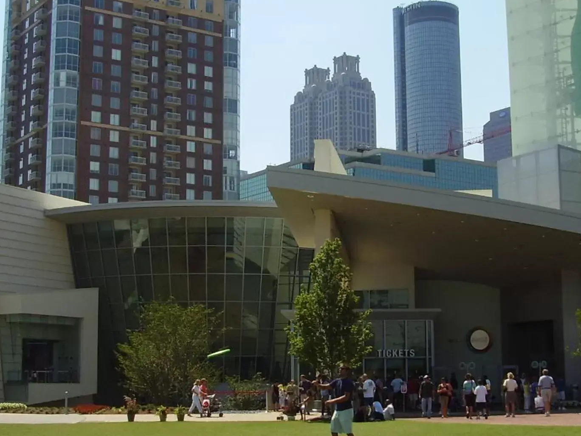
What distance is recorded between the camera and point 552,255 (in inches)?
1694

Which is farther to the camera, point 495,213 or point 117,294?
point 117,294

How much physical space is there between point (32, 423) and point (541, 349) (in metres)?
31.1

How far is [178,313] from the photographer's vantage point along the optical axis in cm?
4163

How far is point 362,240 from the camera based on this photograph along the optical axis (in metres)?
44.8

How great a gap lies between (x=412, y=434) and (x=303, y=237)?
94.0ft

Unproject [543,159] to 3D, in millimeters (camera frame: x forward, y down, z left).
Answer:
(53891, -3463, -15073)

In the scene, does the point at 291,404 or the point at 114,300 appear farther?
the point at 114,300

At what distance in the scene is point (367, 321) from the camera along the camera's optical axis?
38.4 m

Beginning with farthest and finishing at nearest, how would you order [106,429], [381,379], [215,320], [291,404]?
[215,320] > [381,379] > [291,404] > [106,429]

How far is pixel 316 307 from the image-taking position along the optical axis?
100 ft

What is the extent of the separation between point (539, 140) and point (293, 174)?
2712 centimetres

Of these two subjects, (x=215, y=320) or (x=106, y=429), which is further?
(x=215, y=320)

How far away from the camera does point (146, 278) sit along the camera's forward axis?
56.3 m

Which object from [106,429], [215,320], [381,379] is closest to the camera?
[106,429]

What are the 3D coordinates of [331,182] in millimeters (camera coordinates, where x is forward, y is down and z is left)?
(34937, -1361, -1562)

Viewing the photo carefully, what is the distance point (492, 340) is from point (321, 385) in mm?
37993

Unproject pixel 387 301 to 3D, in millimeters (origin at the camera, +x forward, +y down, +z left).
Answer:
(48775, 4455, -5195)

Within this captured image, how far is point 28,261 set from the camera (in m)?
55.1

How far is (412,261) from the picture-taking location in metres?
48.1

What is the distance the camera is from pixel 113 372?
191 ft

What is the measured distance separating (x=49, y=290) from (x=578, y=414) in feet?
113

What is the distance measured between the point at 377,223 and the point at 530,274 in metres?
12.9
